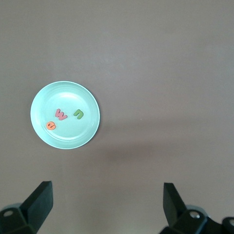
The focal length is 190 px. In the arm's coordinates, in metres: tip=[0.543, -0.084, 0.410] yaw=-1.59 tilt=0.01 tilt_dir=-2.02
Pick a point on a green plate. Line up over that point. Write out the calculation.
Green plate: pixel (72, 136)
Going straight down, the gripper lands at: (115, 121)
Error right in the image ≈ -0.130 m
Error up in the image ≈ -0.046 m
Image right, in the arm's axes = (cos(yaw), sin(yaw)) = (cos(-1.59), sin(-1.59)) = (-0.019, -1.000)
Image up, in the arm's axes = (-sin(yaw), cos(yaw)) = (1.000, -0.019)
Move = error right × image right + error up × image up = -0.130 × (-0.019, -1.000) + (-0.046) × (1.000, -0.019) = (-0.044, 0.131) m
Target = tip + move = (0.543, -0.084) + (-0.044, 0.131) = (0.499, 0.047) m
Length of the move = √((-0.044)² + 0.131²) = 0.138 m
Lined up already (within 0.02 m)? 0.138 ≥ 0.02, so no
